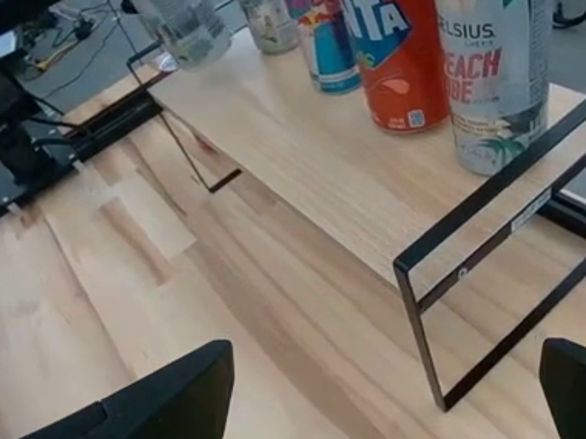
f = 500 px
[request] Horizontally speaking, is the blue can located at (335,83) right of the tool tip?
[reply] Nope.
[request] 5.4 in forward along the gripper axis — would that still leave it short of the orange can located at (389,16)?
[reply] Yep.
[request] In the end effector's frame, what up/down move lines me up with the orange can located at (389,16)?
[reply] Up 9.2 cm.
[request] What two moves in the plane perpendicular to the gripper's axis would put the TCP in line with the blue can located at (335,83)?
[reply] Left 2.0 cm / up 5.5 cm.
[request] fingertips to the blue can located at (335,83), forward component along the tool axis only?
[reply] Around 33.8 cm.
